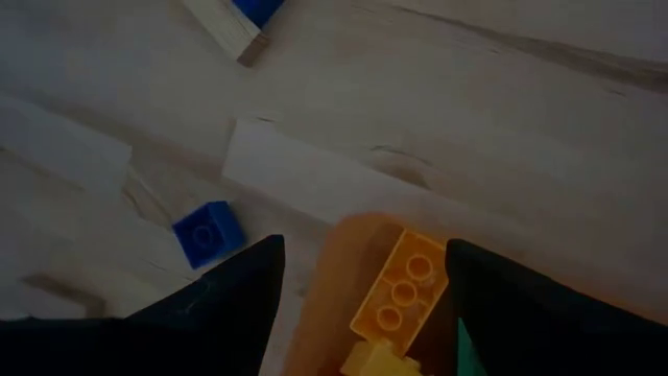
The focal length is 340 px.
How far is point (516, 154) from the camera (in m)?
0.18
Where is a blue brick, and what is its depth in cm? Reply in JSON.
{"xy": [210, 234], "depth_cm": 21.3}
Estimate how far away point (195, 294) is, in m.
0.07
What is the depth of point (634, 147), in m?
0.16
